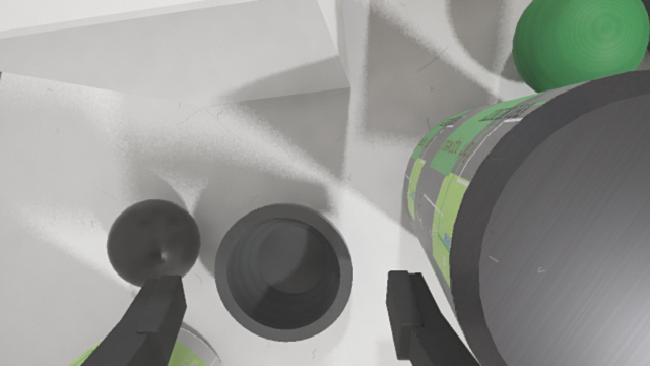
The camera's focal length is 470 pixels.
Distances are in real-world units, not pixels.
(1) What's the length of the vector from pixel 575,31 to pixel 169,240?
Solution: 16 centimeters
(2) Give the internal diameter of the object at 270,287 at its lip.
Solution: 5 centimeters
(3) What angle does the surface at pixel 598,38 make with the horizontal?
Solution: 9°
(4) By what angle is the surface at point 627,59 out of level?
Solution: 38°
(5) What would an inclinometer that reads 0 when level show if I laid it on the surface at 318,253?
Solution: 1°
